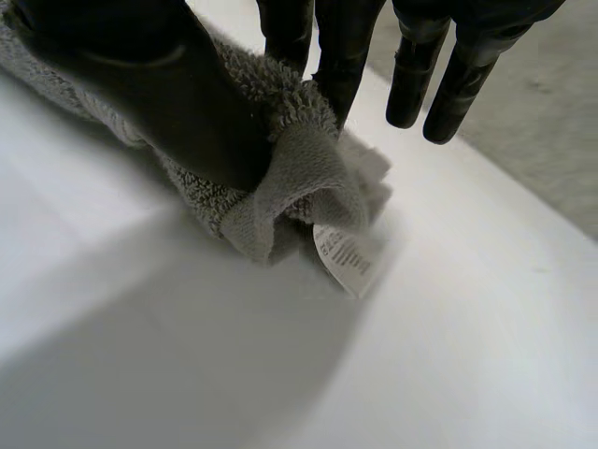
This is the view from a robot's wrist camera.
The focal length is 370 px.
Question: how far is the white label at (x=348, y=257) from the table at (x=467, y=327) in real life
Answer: about 13.9 cm

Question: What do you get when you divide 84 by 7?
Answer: Dividing 84 by 7 gives 12.

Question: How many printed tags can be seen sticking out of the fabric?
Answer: One

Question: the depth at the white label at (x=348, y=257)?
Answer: about 32.6 cm

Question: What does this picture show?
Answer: Black robotic fingers are at a grey towel with a small white printed tag, over a smooth white surface.

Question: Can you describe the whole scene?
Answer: A bunched grey terry cloth lies on a plain white surface, with black gripper fingers reaching in from the top of the view. A white tag with printed text sticks out from the cloth. Beyond the edge of the surface, a blurry grey-beige area is visible at the upper right.

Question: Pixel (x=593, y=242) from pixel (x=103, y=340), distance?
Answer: about 61.1 cm

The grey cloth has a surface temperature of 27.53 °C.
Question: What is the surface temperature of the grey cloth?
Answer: 27.53 °C

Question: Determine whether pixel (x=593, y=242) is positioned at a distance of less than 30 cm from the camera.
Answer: no

